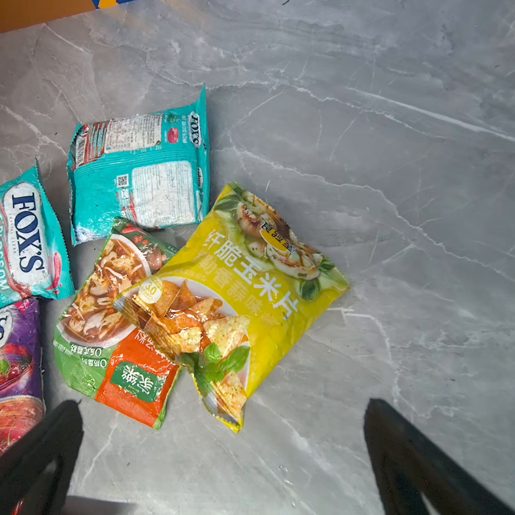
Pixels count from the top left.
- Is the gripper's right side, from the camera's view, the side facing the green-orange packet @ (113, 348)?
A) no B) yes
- A
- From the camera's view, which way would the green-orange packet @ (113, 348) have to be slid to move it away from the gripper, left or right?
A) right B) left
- B
